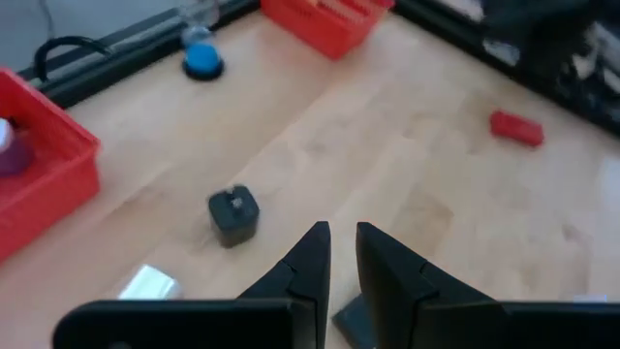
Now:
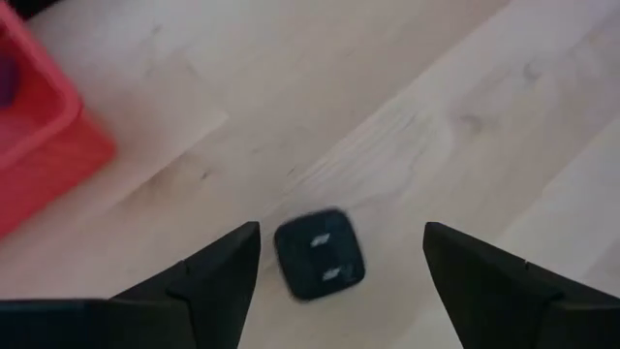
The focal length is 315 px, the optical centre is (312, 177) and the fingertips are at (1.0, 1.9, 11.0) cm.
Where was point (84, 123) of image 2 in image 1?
[92, 162]
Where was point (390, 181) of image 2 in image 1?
[275, 183]
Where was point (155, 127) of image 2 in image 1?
[125, 174]
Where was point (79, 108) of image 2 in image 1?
[93, 150]
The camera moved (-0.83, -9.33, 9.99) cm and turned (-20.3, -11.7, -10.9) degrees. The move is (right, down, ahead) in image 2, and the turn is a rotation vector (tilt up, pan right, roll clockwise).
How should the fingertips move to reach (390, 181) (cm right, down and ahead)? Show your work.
Match in image 1: (275, 183)
Lens distortion: small
Corrected for the turn = (275, 183) rotated by (20.3, 11.7, 10.9) degrees = (350, 66)
Parallax in y = 66 − 181 = -115 px
Pixels from centre = 66 − 177 = -111 px
Depth = (focal length × move down − pixels from centre × move ahead) ÷ parallax = (315 × (-9.33) − (-111) × 9.99) ÷ (-115) = (-2938.95 − (-1108.89)) ÷ (-115) = -1830.06 ÷ (-115) = 15.9 cm
Right of the camera = (x − centre x) × depth ÷ focal length = (390 − 312) × 15.9 ÷ 315 = 3.9 cm
Down from the camera = (y − centre y) × depth ÷ focal length = (181 − 177) × 15.9 ÷ 315 = 0.2 cm
From the fingertips = (right, down, depth) − fingertips = (3.9, 0.2, 15.9) − (1.0, 1.9, 11.0) = (2.9, -1.7, 4.9) cm
Between the fingers? no
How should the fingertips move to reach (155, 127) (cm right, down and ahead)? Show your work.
Match in image 1: (125, 174)
Lens distortion: small
Corrected for the turn = (125, 174) rotated by (20.3, 11.7, 10.9) degrees = (206, 33)
Parallax in y = 33 − 127 = -94 px
Pixels from centre = 33 − 177 = -144 px
Depth = (focal length × move down − pixels from centre × move ahead) ÷ parallax = (315 × (-9.33) − (-144) × 9.99) ÷ (-94) = (-2938.95 − (-1438.56)) ÷ (-94) = -1500.39 ÷ (-94) = 16.0 cm
Right of the camera = (x − centre x) × depth ÷ focal length = (155 − 312) × 16.0 ÷ 315 = -8.0 cm
Down from the camera = (y − centre y) × depth ÷ focal length = (127 − 177) × 16.0 ÷ 315 = -2.5 cm
From the fingertips = (right, down, depth) − fingertips = (-8.0, -2.5, 16.0) − (1.0, 1.9, 11.0) = (-9.0, -4.4, 5.0) cm
Between the fingers? no
